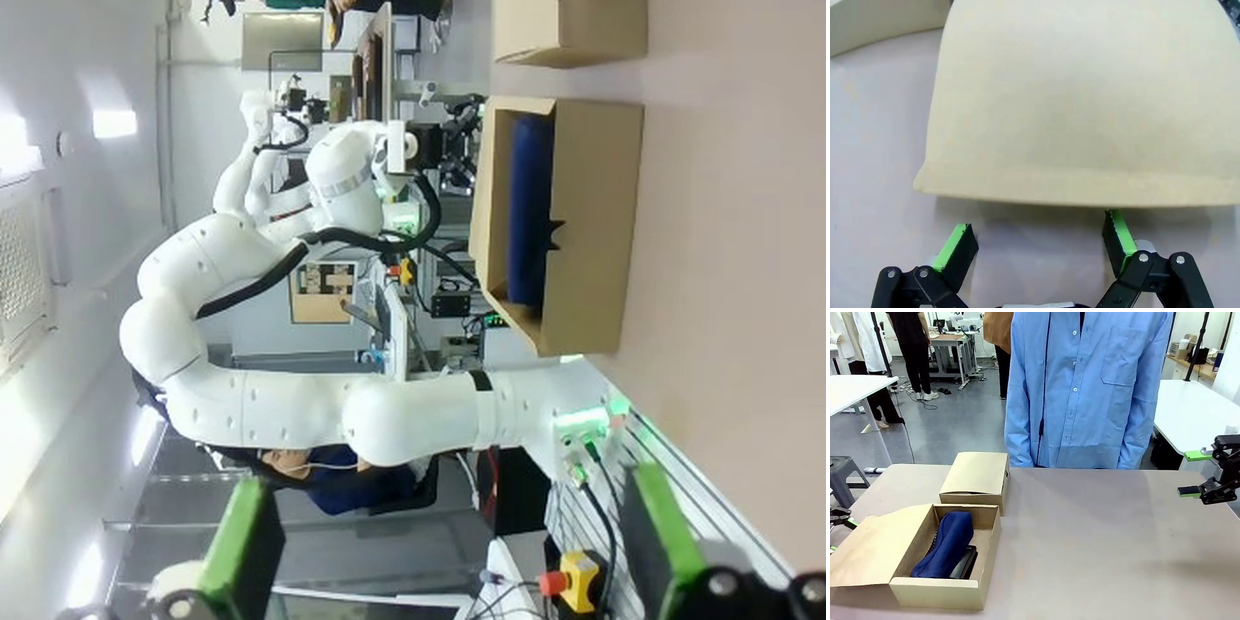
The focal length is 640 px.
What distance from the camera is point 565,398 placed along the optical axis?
2.893 feet

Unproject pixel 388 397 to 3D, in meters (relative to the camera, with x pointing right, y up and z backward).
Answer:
(-0.033, -0.116, -0.835)

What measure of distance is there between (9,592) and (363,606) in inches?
86.73

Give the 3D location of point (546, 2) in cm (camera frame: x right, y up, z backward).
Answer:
(11.9, 27.5, -51.2)

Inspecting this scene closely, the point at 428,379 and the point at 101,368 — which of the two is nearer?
the point at 428,379

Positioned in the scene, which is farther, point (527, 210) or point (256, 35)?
point (256, 35)

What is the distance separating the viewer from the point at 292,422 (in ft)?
2.788

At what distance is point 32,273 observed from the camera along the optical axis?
2.674 m

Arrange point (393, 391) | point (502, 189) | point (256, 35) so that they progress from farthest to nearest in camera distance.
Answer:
point (256, 35) > point (393, 391) > point (502, 189)

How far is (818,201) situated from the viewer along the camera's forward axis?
327 millimetres

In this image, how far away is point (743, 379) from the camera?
0.408 metres

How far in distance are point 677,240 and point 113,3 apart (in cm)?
422.4

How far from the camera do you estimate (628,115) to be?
52.2 cm

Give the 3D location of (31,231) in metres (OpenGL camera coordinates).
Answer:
(-1.841, 0.383, -2.657)

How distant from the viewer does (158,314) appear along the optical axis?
0.831m

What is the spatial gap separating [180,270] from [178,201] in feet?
15.072

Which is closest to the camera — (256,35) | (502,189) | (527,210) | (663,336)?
(663,336)

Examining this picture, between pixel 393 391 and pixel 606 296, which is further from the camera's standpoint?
pixel 393 391

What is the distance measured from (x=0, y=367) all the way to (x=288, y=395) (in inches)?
85.84

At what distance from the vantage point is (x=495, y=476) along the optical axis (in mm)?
2209

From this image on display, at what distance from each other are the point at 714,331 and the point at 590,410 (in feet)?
1.474

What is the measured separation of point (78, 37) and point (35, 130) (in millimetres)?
781

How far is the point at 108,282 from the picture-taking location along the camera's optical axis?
3619 mm
